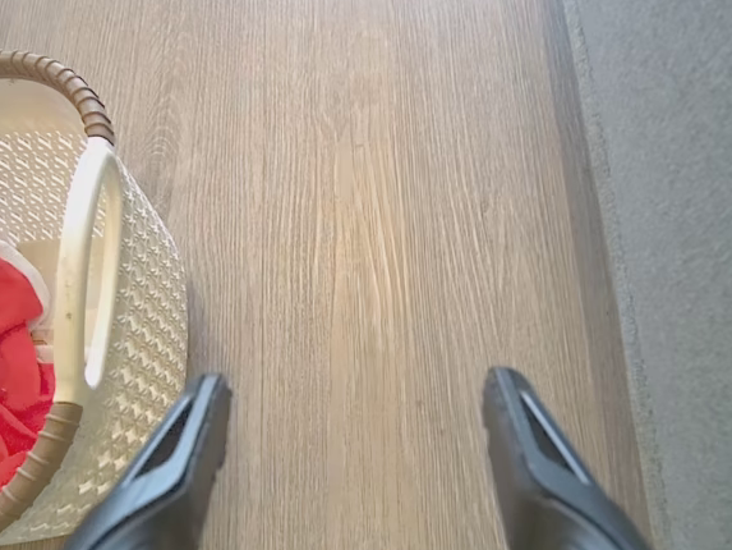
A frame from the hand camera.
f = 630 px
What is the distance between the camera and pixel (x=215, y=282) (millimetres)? 421 millimeters from the camera.
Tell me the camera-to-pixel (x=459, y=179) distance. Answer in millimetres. 425 millimeters.
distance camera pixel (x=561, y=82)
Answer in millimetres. 441 millimeters from the camera.
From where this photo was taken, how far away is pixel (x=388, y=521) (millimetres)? Looks like 353 millimeters.
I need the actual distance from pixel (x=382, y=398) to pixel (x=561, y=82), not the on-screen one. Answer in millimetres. I get 248 millimeters.
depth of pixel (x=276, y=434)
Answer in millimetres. The camera is 379 millimeters from pixel (x=276, y=434).
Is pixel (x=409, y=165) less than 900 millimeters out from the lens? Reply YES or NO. YES
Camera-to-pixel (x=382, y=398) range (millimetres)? Roughly 378 millimeters.
